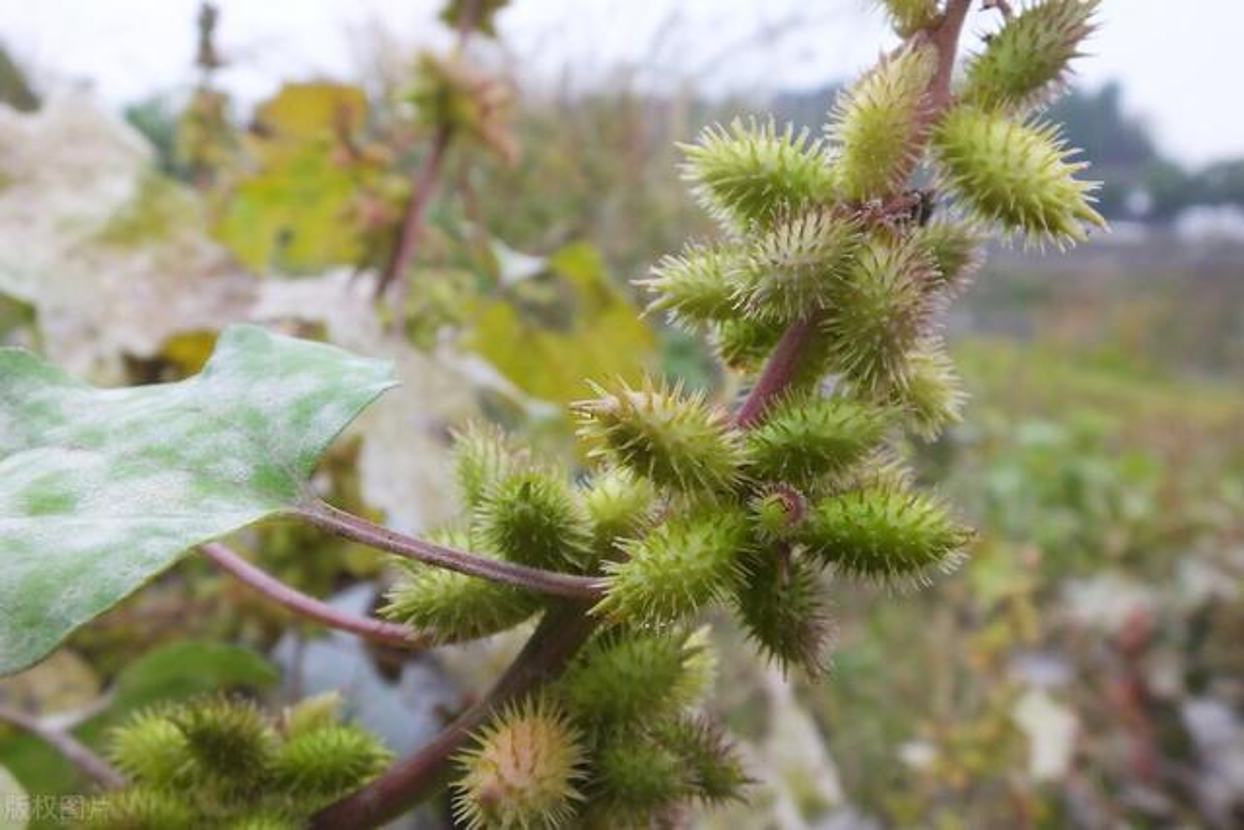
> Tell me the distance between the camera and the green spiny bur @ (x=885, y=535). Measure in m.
0.184
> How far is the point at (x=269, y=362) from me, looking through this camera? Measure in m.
0.207
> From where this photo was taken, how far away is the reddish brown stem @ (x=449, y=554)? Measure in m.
0.184
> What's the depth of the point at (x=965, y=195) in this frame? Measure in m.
0.197
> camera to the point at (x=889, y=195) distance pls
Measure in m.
0.194
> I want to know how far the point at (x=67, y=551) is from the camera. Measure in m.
0.171
